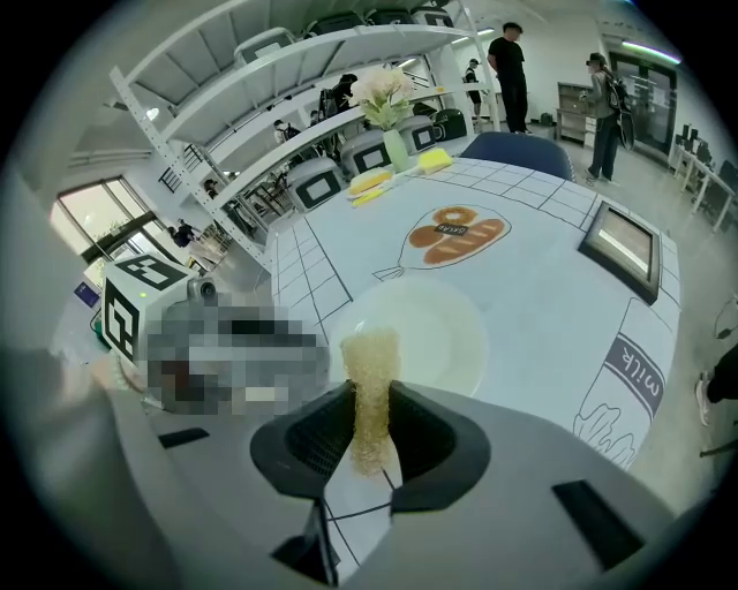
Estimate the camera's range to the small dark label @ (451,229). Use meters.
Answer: 0.231 m
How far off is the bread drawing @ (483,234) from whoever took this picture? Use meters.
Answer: 0.202 m
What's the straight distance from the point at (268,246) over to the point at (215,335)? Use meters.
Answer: 0.963 m
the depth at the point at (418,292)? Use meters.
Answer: 0.185 m
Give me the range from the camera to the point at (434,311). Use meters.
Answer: 0.167 m
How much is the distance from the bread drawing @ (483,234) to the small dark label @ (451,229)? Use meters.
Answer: 0.047 m
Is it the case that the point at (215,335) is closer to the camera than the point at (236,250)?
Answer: yep
